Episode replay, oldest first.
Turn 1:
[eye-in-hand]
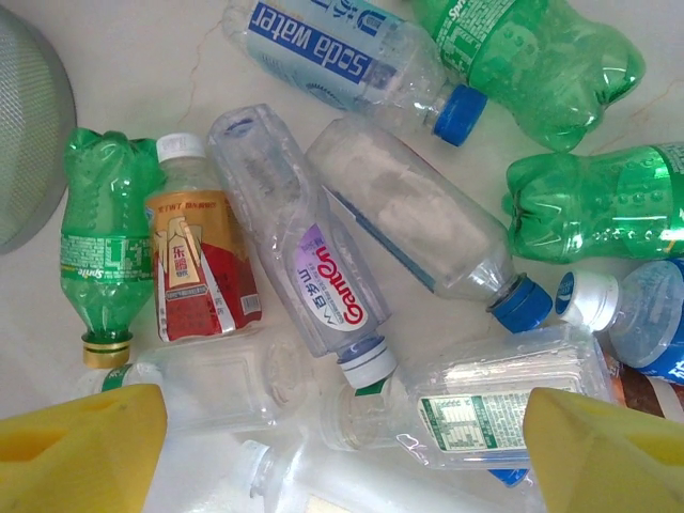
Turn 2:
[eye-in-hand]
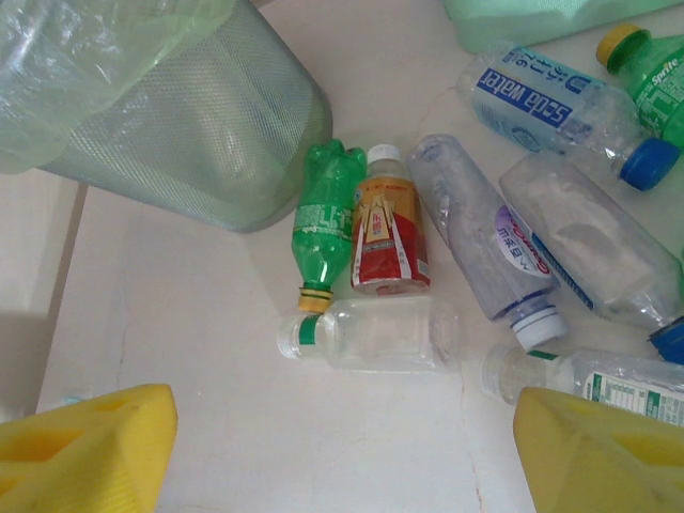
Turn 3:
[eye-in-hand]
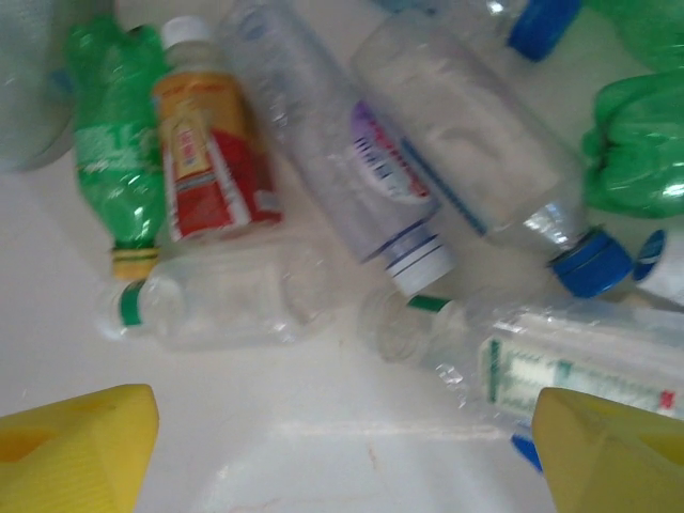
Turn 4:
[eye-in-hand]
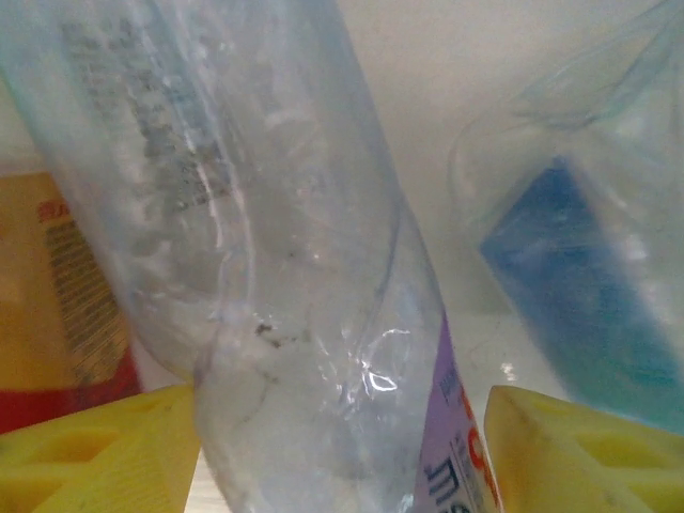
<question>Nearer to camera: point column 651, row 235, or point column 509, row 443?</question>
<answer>point column 509, row 443</answer>
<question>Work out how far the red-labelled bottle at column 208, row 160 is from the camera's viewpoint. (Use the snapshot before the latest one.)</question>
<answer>22.6cm</answer>
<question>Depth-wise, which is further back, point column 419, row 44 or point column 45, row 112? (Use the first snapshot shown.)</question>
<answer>point column 45, row 112</answer>
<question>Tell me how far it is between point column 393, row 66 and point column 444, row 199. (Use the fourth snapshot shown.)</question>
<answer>3.4cm</answer>
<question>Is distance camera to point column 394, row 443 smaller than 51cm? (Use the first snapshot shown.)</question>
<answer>yes</answer>
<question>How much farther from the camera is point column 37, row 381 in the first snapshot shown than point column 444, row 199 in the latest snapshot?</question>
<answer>23.9cm</answer>
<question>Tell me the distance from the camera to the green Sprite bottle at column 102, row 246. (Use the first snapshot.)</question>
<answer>26.7cm</answer>
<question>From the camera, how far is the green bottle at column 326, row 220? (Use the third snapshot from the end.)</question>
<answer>37.2cm</answer>
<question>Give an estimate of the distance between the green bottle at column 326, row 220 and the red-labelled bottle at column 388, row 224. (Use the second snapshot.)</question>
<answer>6.2cm</answer>
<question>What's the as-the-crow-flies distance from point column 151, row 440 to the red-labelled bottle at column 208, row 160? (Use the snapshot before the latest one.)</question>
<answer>16.5cm</answer>
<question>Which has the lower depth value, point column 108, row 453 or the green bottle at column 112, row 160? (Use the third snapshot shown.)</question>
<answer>point column 108, row 453</answer>
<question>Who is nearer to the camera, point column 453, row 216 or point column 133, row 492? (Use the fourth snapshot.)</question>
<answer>point column 133, row 492</answer>
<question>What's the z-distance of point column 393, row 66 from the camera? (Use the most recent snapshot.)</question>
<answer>9.6cm</answer>
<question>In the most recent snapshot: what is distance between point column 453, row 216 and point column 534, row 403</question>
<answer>4.7cm</answer>
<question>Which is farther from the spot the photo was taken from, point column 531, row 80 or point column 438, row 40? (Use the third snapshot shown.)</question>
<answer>point column 531, row 80</answer>
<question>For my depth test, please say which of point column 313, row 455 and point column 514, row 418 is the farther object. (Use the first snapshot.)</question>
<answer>point column 313, row 455</answer>
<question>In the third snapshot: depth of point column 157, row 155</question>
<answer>25.9cm</answer>
